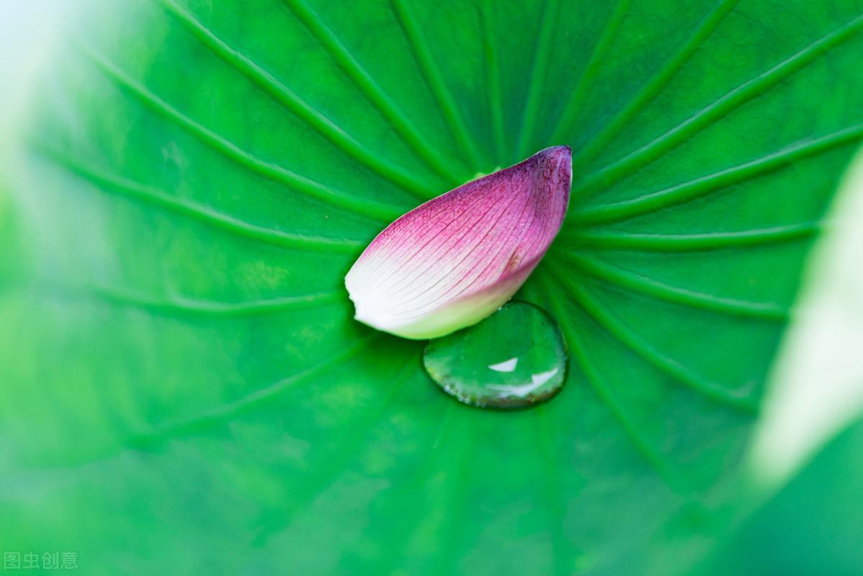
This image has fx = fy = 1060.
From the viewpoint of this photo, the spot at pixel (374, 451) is 0.315 meters away.
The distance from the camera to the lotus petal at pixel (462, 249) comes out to 0.308 meters.
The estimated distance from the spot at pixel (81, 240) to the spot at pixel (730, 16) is 0.204 meters.
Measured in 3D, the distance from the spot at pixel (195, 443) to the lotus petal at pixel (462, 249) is 0.095 meters.
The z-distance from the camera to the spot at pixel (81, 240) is 0.301 meters.
